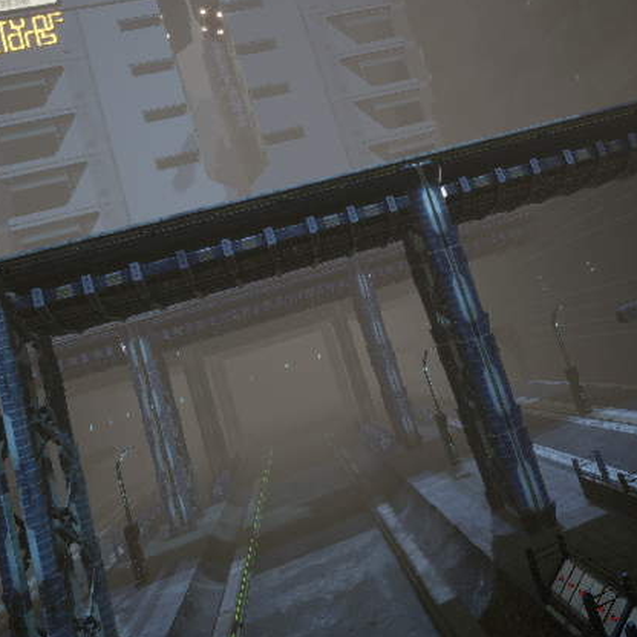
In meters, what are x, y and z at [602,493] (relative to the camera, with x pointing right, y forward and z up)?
(8.75, 14.90, -5.31)

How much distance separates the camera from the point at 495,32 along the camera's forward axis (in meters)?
47.2

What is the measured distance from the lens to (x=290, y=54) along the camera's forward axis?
58182 mm

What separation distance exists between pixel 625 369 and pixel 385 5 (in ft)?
180

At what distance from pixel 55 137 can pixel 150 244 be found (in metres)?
51.6

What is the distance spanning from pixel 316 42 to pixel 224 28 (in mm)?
16300

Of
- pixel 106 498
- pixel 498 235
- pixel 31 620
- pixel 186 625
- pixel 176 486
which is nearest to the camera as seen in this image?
pixel 31 620

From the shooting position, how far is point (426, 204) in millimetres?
15514

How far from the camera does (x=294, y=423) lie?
64160 mm

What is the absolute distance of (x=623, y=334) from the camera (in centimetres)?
2672

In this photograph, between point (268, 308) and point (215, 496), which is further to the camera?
point (215, 496)

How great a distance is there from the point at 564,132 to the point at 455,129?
50512 mm

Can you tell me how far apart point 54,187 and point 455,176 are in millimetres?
53100

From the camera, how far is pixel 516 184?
16106 millimetres

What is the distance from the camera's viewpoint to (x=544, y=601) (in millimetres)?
11478

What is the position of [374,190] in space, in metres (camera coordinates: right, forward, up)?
(1.83, 15.30, 4.15)

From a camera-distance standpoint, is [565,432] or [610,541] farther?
[565,432]

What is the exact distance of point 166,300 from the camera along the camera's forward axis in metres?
16.3

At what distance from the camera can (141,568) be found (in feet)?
75.1

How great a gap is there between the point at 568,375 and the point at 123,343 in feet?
81.9

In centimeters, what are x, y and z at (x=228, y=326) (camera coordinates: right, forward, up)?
(-527, 3025, -34)

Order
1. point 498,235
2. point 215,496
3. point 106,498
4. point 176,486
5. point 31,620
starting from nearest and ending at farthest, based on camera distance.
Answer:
point 31,620 < point 176,486 < point 498,235 < point 215,496 < point 106,498

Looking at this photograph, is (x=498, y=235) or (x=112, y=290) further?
(x=498, y=235)
